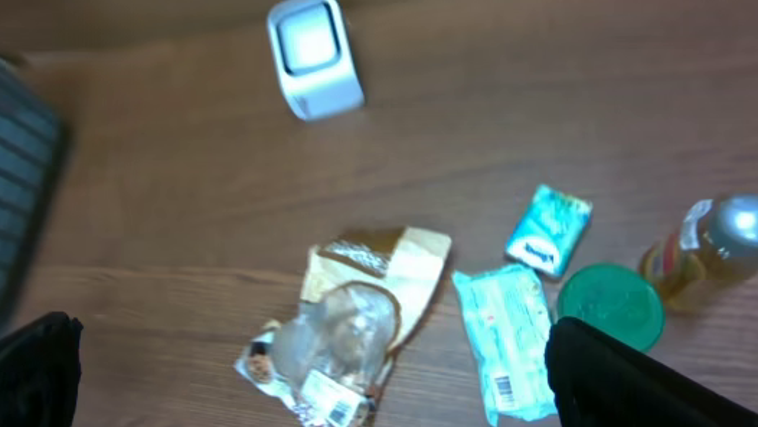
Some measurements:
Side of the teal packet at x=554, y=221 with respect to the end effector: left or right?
I'm going with right.
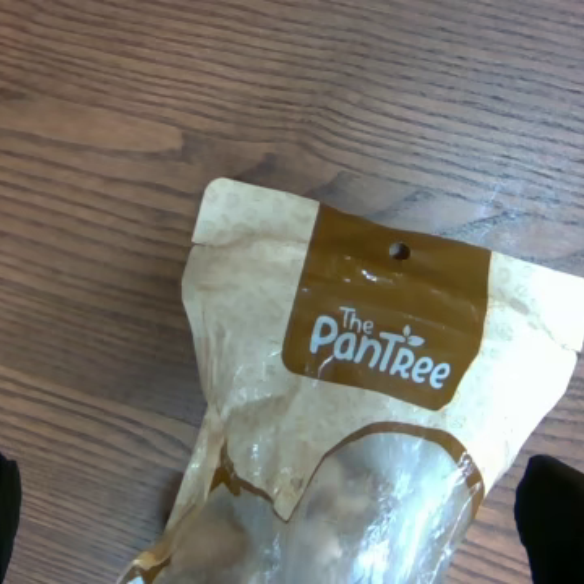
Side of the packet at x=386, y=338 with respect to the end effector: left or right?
I'm going with right.
